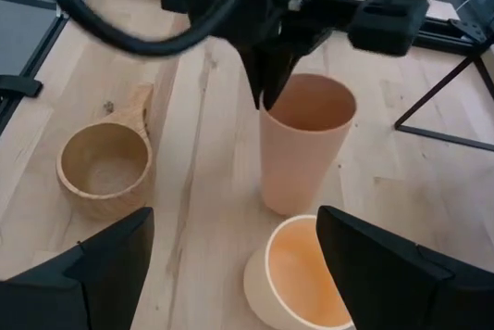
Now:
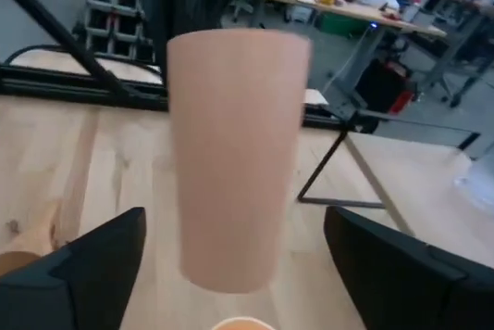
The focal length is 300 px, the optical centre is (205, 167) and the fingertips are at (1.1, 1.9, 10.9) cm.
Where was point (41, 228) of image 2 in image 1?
[134, 108]
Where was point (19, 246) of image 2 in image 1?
[116, 119]
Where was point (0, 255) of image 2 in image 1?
[100, 124]
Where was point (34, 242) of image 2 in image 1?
[129, 118]
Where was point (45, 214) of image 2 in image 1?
[139, 96]
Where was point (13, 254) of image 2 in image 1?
[110, 125]
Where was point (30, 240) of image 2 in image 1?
[125, 116]
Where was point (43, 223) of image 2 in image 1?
[137, 104]
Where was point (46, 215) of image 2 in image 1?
[140, 97]
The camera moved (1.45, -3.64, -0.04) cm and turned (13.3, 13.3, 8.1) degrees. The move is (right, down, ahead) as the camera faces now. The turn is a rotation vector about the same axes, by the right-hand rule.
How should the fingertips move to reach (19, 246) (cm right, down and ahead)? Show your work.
Match in image 1: (116, 119)
Lens distortion: small
Corrected for the turn = (116, 119) rotated by (-13.3, -13.3, -8.1) degrees = (32, 207)
Disparity in y = 207 - 246 = -39 px
Pixels from centre = 207 - 167 = 40 px
Depth = (focal length × move down - pixels from centre × move ahead) / disparity = (300 × (-3.64) - 40 × (-0.04)) / (-39) = (-1092 - (-1.6)) / (-39) = -1090.4 / (-39) = 28.0 cm
Right of the camera ≈ -17.6 cm
Down from the camera ≈ 7.4 cm
Offset = (right, down, depth) - fingertips = (-17.6, 7.4, 28.0) - (1.1, 1.9, 10.9) = (-18.7, 5.5, 17.1) cm
Between the fingers? no
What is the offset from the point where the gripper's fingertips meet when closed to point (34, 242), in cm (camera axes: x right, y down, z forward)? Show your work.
Match in image 1: (129, 118)
Lens distortion: small
Corrected for the turn = (129, 118) rotated by (-13.3, -13.3, -8.1) degrees = (48, 204)
Disparity in y = 204 - 242 = -38 px
Pixels from centre = 204 - 167 = 37 px
Depth = (focal length × move down - pixels from centre × move ahead) / disparity = (300 × (-3.64) - 37 × (-0.04)) / (-38) = (-1092 - (-1.48)) / (-38) = -1090.52 / (-38) = 28.7 cm
Right of the camera ≈ -16.6 cm
Down from the camera ≈ 7.2 cm
Offset = (right, down, depth) - fingertips = (-16.6, 7.2, 28.7) - (1.1, 1.9, 10.9) = (-17.7, 5.3, 17.8) cm
Between the fingers? no
